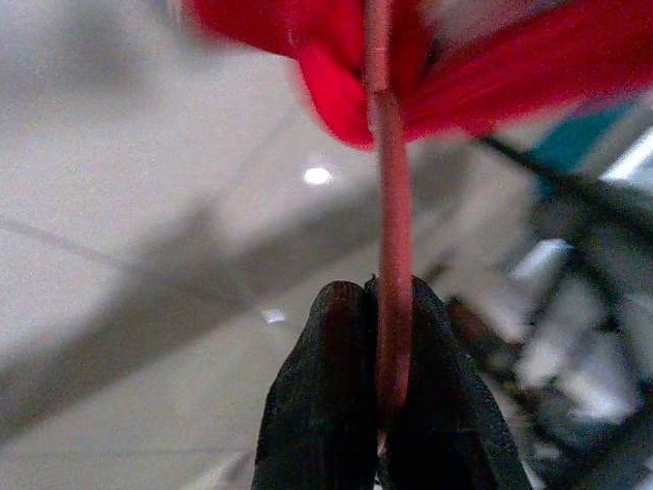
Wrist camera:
Q: Depth to the surface at column 217, row 233, please. (Unit: millimeters) Roughly is fine.
A: 846 mm.
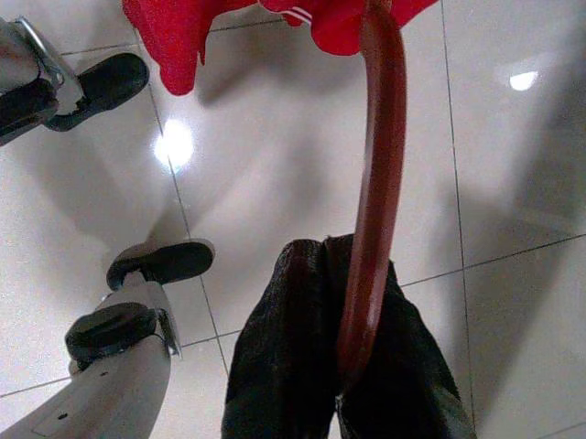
Q: Depth to the surface at column 568, row 268, please. (Unit: millimeters) Roughly is fine.
A: 865 mm.
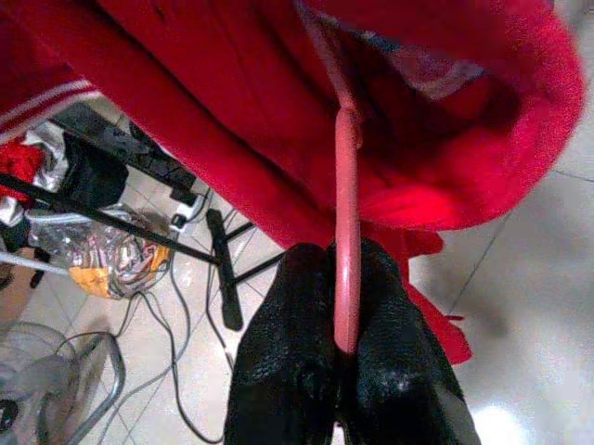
Q: Depth to the surface at column 573, row 282, please. (Unit: millimeters) Roughly is fine.
A: 636 mm.
